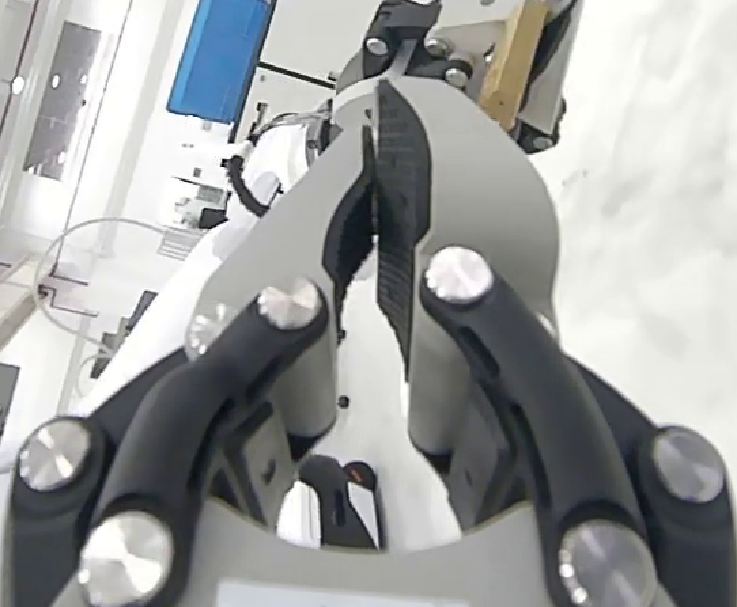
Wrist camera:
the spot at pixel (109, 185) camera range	628 cm
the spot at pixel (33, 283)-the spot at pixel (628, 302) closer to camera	The spot at pixel (628, 302)
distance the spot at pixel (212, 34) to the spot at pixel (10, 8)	490 cm
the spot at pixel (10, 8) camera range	551 cm
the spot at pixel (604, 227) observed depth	36 cm
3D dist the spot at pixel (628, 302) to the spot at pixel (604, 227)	5 cm
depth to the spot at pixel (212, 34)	196 cm
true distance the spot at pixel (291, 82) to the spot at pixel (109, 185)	475 cm
